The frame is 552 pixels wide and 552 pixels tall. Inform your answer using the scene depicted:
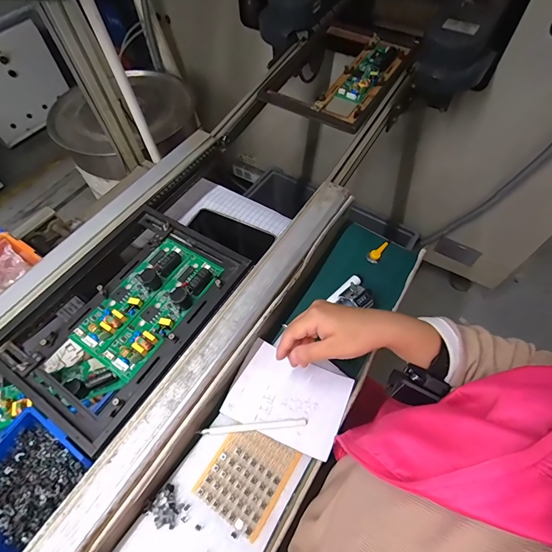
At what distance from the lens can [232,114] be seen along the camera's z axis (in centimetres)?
70.0

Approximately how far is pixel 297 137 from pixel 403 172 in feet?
1.336

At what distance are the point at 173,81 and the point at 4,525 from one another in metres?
1.179

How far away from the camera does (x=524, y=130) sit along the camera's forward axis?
943 mm

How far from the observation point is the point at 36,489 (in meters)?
0.419

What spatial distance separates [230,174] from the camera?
1632 millimetres

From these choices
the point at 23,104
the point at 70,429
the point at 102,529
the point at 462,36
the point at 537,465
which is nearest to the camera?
the point at 537,465

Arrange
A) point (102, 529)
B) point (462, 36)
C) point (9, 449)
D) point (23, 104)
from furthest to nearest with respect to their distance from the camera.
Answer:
1. point (23, 104)
2. point (462, 36)
3. point (9, 449)
4. point (102, 529)

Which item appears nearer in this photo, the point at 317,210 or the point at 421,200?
the point at 317,210

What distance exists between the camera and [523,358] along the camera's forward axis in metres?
0.361

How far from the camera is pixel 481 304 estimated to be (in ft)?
4.765

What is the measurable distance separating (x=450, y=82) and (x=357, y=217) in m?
0.604

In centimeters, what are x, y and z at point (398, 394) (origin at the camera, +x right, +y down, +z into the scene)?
(13.4, 12.9, 37.0)

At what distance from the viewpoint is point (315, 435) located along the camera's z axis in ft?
1.340

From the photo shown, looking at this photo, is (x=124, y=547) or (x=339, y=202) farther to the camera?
(x=339, y=202)

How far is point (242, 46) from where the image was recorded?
113.8cm

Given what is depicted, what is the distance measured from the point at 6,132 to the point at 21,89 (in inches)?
11.01

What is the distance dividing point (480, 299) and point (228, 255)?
1.319m

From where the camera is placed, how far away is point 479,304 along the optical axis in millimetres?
1448

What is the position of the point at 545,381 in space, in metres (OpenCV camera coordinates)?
(0.191, 0.075, 0.241)

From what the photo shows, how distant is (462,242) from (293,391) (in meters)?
0.962

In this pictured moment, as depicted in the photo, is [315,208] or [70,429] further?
[315,208]

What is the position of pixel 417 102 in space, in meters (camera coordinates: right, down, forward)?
(0.320, -0.391, 0.765)
